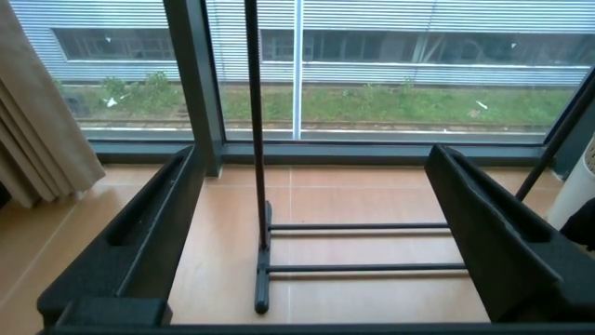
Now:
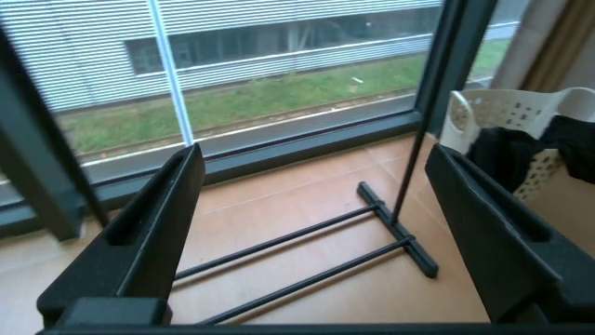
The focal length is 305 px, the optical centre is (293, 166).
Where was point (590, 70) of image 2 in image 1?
out of view
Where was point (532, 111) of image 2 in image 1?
out of view
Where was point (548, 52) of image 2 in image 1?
out of view
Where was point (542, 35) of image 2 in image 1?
out of view
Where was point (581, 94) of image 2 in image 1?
out of view
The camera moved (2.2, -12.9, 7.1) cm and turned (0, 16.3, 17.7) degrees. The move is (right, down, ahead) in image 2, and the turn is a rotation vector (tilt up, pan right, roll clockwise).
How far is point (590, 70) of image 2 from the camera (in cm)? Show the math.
Match in image 1: out of view, so can't triangulate
Depth by eye ≈ 118.8 cm
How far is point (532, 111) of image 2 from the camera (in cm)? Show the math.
Match in image 1: out of view, so can't triangulate
Depth by eye ≈ 104.2 cm
